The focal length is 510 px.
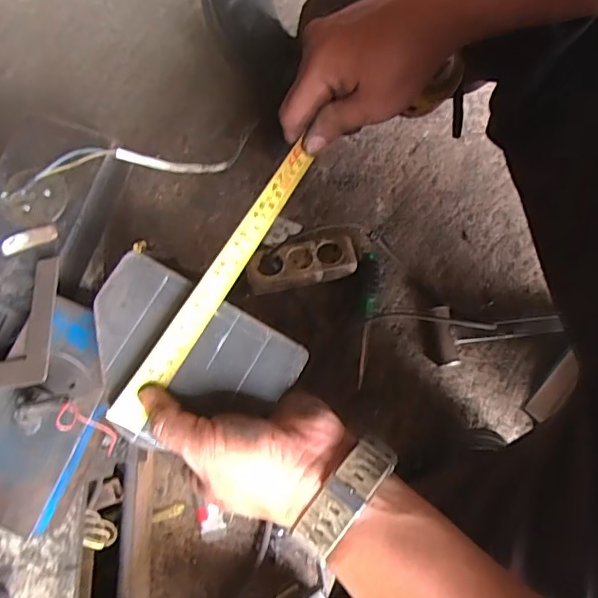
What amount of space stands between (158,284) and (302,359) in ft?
0.363

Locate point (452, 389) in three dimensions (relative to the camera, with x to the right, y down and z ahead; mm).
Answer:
(219, 129, 720)

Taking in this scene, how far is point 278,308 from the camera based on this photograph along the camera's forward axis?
0.757 metres

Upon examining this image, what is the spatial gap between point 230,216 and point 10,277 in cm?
42.6

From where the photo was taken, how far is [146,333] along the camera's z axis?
1.099 ft

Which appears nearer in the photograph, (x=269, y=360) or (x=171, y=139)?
(x=269, y=360)

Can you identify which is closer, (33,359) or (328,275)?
(33,359)

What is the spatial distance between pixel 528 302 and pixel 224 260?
56.3 cm

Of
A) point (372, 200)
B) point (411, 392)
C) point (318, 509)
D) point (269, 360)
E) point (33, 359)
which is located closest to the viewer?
point (318, 509)

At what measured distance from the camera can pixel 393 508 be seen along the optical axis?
281mm

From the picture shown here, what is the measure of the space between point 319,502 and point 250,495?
0.133ft

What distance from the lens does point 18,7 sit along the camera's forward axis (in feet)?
2.892

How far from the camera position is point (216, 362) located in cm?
33.9

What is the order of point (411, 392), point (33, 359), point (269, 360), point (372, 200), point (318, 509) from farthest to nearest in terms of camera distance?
point (372, 200) → point (411, 392) → point (33, 359) → point (269, 360) → point (318, 509)

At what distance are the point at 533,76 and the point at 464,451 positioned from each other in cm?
41.4

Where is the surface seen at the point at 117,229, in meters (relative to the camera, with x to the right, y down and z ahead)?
(-0.280, -0.108, 0.779)

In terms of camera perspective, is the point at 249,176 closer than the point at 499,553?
No

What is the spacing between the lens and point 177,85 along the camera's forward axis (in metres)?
0.858

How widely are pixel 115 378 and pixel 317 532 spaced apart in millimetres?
158

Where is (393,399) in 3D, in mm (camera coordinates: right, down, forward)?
(136, 143, 725)

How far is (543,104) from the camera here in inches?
15.72

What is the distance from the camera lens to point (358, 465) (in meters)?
0.286

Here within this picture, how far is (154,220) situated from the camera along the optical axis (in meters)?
0.786
